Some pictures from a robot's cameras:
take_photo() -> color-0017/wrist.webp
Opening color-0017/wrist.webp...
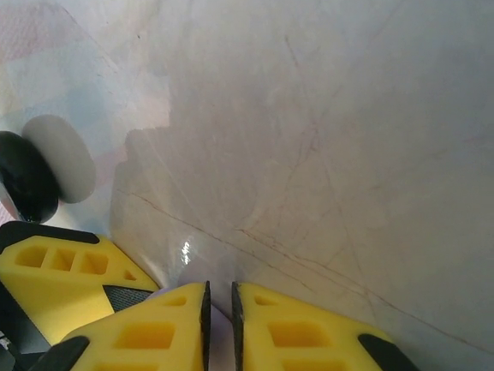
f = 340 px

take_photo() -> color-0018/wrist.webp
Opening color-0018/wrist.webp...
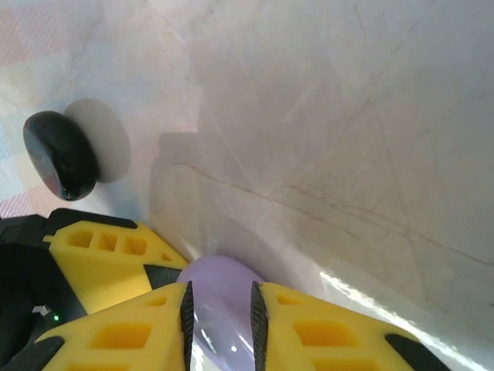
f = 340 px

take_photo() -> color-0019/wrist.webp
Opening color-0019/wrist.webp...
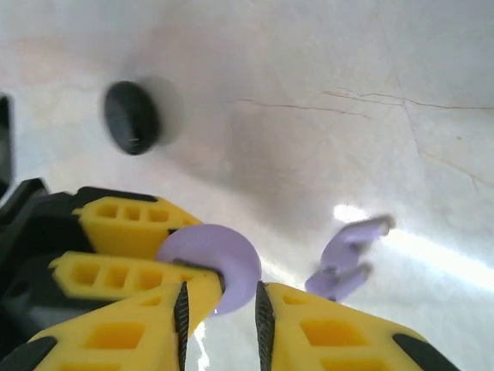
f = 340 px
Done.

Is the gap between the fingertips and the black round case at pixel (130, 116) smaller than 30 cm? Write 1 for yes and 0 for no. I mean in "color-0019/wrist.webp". 1
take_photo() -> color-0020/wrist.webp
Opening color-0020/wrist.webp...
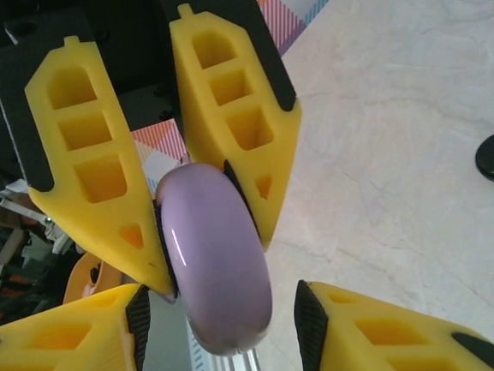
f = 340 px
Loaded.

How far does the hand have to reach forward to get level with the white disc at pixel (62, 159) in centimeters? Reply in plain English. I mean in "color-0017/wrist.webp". Ignoring sideways offset, the white disc at pixel (62, 159) is ahead of the fingertips along the gripper's pointing direction by 6.3 cm.
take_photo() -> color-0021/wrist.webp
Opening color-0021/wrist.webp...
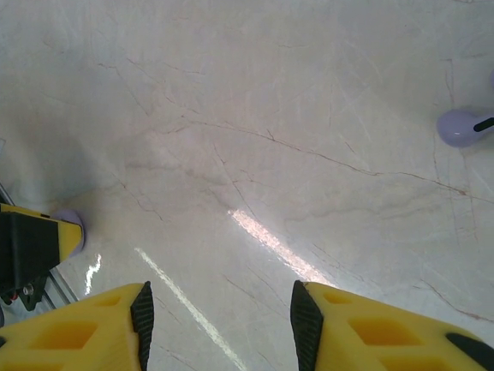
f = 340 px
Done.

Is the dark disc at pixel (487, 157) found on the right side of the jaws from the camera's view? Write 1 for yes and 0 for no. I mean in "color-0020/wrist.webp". 1
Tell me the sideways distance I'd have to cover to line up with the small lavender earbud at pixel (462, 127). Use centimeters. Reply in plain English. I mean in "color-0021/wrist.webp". To be in line with the small lavender earbud at pixel (462, 127), the fingertips should slide 9.7 cm to the right.
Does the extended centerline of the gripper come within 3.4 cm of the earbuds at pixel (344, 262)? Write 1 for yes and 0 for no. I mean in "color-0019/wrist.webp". 0
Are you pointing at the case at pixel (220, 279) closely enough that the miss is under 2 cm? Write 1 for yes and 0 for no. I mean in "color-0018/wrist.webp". 1
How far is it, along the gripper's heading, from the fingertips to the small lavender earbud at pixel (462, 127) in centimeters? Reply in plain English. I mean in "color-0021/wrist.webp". The along-axis distance from the fingertips to the small lavender earbud at pixel (462, 127) works out to 6.1 cm.
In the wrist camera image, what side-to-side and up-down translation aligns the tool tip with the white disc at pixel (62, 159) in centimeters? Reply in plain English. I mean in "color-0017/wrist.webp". Aiming the tool tip at the white disc at pixel (62, 159) without moving forward requires 6.7 cm to the left and 1.5 cm up.
